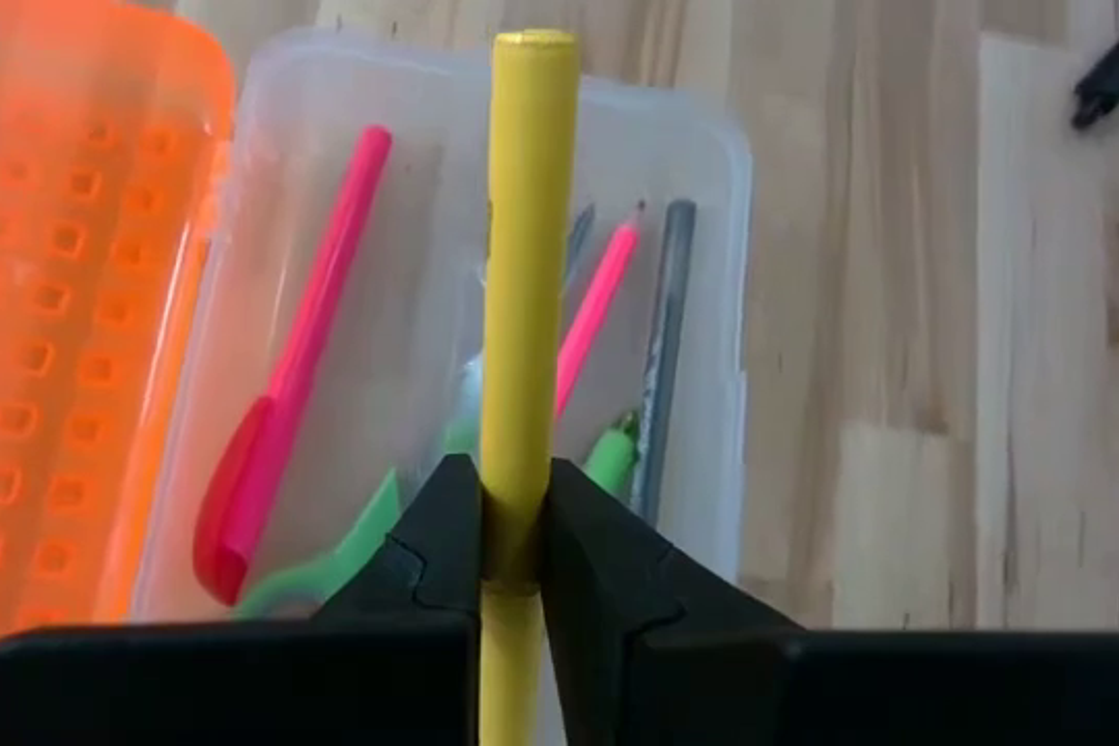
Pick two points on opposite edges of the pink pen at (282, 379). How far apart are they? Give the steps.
Actual span ≈ 13.2 cm
Endpoints: (207, 587), (374, 128)
Span in the image = √((374 - 207)² + (587 - 128)²) = 488 px
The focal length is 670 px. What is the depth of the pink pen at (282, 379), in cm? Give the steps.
Depth = focal length × actual span / span in the image = 670 × 13.2 / 488 = 18.1 cm
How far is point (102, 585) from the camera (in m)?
0.171
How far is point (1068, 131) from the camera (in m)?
0.227
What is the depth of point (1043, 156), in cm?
22.4
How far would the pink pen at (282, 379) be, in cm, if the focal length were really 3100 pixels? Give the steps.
Depth = focal length × actual span / span in the image = 3100 × 13.2 / 488 = 83.9 cm
